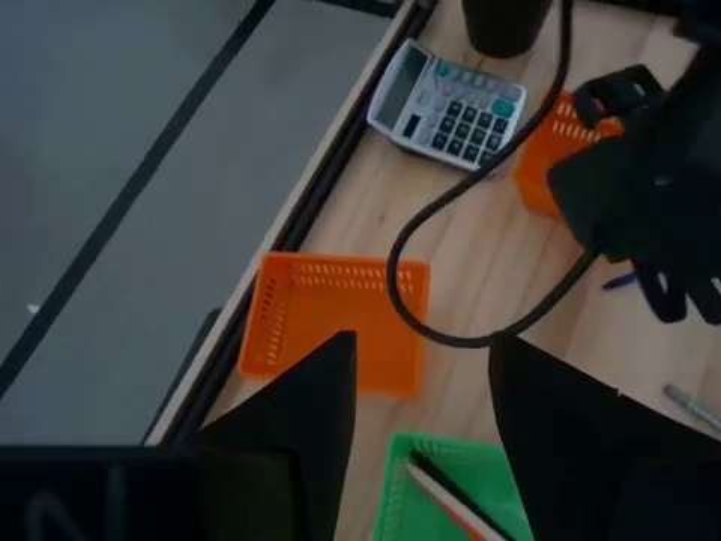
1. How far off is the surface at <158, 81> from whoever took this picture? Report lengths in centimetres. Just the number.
175.1
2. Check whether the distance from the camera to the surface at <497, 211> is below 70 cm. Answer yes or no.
Yes.
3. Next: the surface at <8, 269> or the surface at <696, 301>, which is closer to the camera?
surface at <696, 301>
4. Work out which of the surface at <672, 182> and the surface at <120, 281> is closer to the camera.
surface at <672, 182>
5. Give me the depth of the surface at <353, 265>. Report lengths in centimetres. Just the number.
43.0
